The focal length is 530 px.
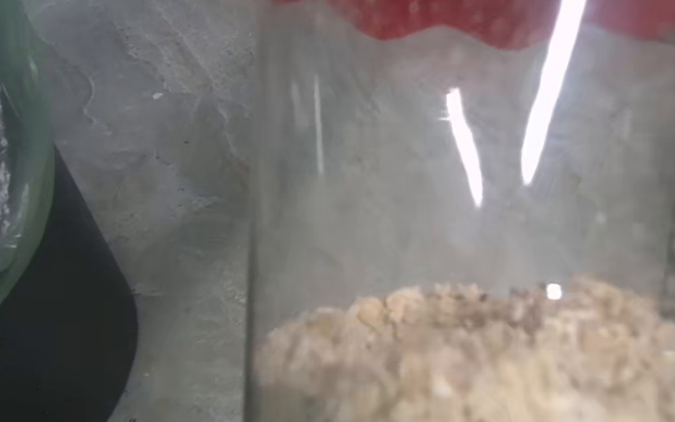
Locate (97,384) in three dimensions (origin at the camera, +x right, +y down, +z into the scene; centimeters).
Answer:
(-12.5, 8.6, 30.6)

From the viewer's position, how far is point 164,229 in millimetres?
399

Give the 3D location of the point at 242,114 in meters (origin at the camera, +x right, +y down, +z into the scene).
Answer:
(-0.079, -0.079, 0.466)

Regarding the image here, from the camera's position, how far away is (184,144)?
449 millimetres

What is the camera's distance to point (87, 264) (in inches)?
10.72

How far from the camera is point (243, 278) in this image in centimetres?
37.0

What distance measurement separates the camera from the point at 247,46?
1.712 feet

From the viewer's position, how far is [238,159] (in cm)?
43.6

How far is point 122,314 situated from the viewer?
1.061ft

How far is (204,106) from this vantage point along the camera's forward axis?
1.559ft

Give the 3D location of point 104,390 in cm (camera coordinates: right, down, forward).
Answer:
(-12.5, 9.1, 31.4)

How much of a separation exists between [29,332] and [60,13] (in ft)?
1.424

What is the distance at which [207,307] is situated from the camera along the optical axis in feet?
1.179
